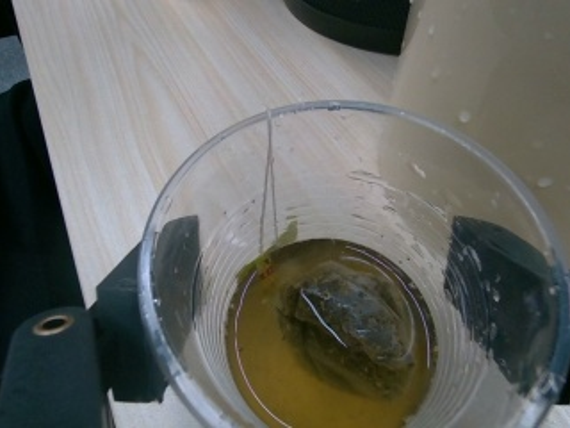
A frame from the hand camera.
lens-to-spot at pixel (177, 161) distance ... 20.1 centimeters
foreground pick, the spot at pixel (123, 131) vs the spot at pixel (27, 202) ... The spot at pixel (123, 131)
the spot at pixel (8, 100) observed depth ... 34.7 centimeters
viewer distance to the spot at pixel (152, 145) ... 20.9 centimeters
the spot at pixel (542, 27) distance from viewpoint ... 8.2 centimeters
the spot at pixel (116, 220) distance from viewpoint ... 18.2 centimeters
